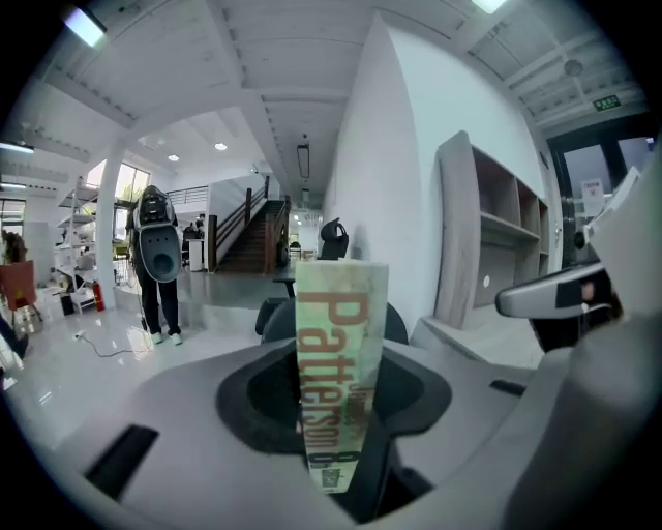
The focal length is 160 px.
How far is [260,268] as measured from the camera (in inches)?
128.52

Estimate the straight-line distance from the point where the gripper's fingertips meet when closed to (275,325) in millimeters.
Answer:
344

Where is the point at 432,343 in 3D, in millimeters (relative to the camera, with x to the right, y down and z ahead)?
(301, 235, 392)

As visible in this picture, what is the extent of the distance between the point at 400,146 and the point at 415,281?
52.7 centimetres

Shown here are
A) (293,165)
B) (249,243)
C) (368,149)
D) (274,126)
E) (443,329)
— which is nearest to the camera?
(443,329)

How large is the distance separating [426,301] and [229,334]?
1.72 metres

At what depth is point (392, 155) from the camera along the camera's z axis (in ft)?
1.90

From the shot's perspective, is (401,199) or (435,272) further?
(401,199)

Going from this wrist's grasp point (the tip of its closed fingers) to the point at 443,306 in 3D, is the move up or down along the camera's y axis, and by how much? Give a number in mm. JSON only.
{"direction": "down", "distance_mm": 80}

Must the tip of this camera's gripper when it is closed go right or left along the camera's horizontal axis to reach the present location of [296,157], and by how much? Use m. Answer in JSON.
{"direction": "left", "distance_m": 0.761}

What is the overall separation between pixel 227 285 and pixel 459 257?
2.67 m

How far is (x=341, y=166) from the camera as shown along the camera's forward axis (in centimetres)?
181.1

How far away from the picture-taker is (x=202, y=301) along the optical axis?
4.603 ft

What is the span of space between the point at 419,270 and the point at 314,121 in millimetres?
2596

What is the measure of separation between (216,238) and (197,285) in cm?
141.0

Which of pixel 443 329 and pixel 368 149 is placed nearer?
pixel 443 329

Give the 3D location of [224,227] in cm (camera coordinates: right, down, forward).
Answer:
(-266.0, -93.6, 335.8)

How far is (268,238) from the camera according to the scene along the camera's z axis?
9.544ft

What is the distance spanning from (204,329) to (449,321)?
201.1cm

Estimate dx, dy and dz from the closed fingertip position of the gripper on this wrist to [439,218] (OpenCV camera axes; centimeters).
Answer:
(33.1, -20.0, 32.0)

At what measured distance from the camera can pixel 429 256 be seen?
441mm

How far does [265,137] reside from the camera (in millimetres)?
1956

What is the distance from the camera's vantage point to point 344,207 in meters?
1.61

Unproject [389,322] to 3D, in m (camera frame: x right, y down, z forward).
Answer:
(0.165, 0.168, 0.424)

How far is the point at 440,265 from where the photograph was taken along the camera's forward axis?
447 mm

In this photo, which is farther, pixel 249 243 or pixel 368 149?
pixel 249 243

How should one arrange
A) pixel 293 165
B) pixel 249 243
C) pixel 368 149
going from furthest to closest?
pixel 249 243
pixel 293 165
pixel 368 149
